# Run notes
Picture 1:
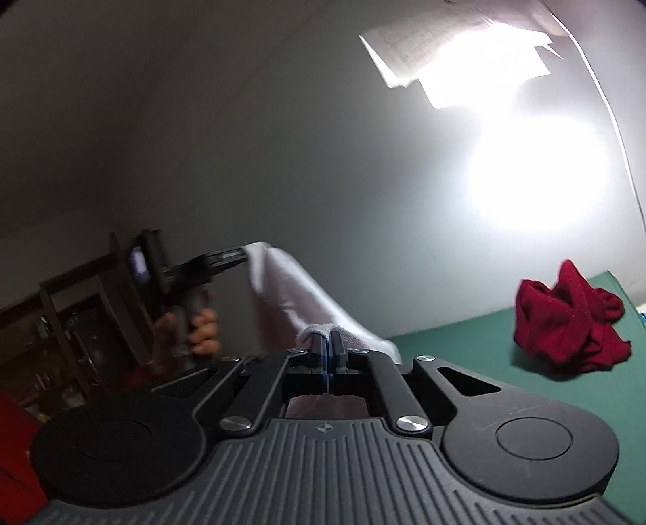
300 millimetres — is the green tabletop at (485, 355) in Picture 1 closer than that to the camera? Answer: nope
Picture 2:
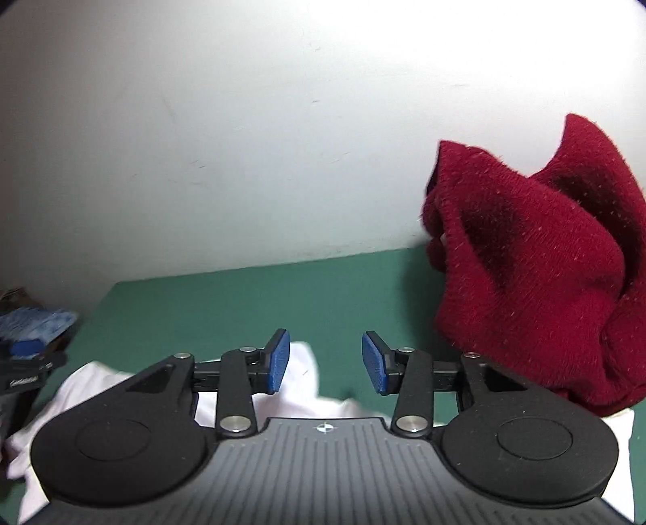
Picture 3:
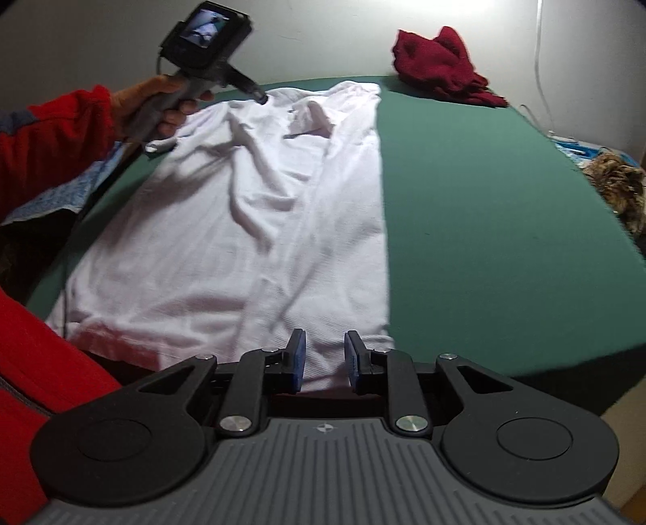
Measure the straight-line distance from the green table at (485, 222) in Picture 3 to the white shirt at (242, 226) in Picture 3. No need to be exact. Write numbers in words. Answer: two hundred twenty-two millimetres
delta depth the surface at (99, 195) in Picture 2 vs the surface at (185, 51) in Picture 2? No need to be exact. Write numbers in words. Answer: one hundred twenty-two millimetres
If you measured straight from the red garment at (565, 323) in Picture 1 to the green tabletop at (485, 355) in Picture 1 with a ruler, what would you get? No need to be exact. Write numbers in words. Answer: two hundred thirty-nine millimetres
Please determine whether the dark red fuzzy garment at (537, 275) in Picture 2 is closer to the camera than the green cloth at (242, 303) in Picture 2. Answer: yep
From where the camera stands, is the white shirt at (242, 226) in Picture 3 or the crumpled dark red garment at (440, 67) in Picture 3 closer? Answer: the white shirt
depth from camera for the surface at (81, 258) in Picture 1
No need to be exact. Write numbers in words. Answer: one thousand seven hundred fifty-four millimetres
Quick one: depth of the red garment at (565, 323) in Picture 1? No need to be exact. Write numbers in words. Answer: four hundred seven millimetres
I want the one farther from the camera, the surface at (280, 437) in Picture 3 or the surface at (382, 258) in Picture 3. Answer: the surface at (382, 258) in Picture 3
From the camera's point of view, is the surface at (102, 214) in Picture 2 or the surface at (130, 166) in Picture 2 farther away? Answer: the surface at (102, 214) in Picture 2
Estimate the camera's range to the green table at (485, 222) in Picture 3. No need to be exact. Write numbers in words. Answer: two hundred forty millimetres
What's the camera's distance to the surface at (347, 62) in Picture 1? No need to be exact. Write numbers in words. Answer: seven hundred nineteen millimetres
